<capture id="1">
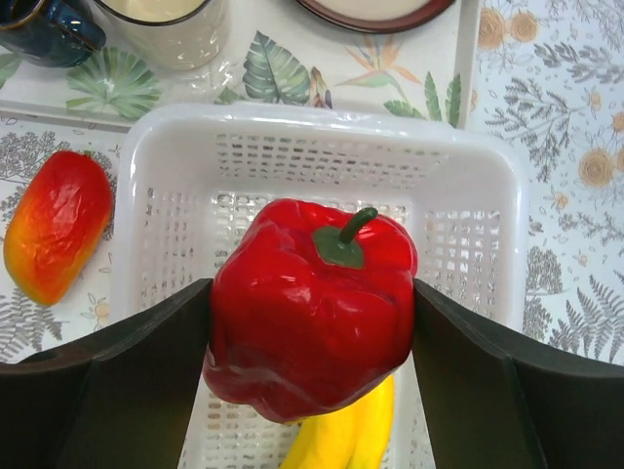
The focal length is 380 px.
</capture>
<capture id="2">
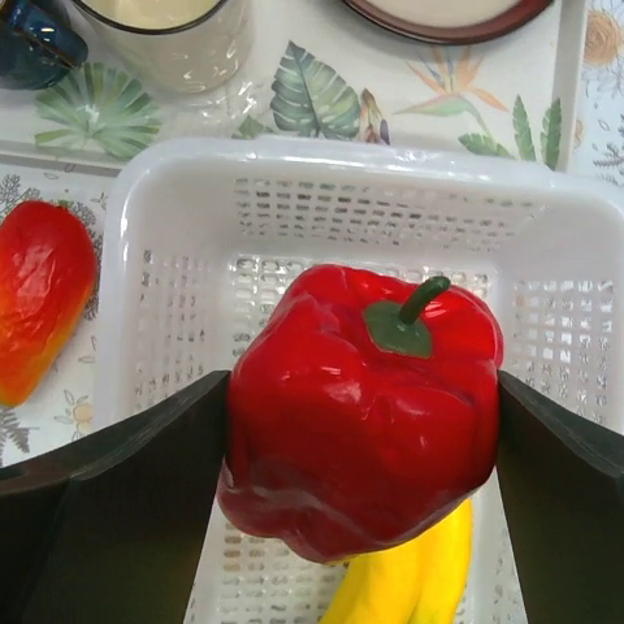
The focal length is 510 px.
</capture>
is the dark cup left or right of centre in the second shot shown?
left
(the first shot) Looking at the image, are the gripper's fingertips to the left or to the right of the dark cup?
right
